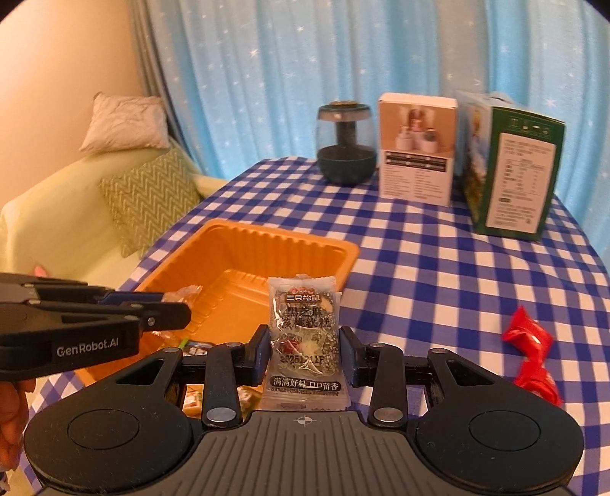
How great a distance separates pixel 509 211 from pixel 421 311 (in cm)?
22.6

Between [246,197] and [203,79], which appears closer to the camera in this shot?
[246,197]

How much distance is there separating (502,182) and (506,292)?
0.517 ft

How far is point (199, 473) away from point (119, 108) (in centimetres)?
152.3

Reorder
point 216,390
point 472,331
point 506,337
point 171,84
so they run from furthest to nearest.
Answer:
1. point 171,84
2. point 472,331
3. point 506,337
4. point 216,390

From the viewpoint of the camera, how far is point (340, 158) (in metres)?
0.532

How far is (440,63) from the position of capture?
0.466 meters

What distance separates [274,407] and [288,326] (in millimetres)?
40

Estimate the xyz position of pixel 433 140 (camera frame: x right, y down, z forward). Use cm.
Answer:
(21.1, -20.2, 40.2)

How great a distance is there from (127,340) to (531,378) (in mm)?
311

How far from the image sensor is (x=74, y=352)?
3.24 inches

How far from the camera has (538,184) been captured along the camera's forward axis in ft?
0.978

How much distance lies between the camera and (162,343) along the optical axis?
0.992 ft

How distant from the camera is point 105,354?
0.098 metres

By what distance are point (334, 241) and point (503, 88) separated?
633 millimetres

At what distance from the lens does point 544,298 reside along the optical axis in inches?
10.58

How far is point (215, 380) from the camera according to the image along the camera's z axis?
0.071 meters

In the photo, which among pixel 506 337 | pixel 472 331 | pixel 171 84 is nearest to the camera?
pixel 506 337

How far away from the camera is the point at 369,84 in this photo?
0.647m

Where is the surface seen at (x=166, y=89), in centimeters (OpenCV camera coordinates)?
(-68.6, -87.1, 110.5)

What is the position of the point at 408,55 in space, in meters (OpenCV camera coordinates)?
(0.280, -0.560, 0.577)

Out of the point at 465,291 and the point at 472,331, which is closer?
the point at 472,331

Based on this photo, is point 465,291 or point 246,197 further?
point 246,197
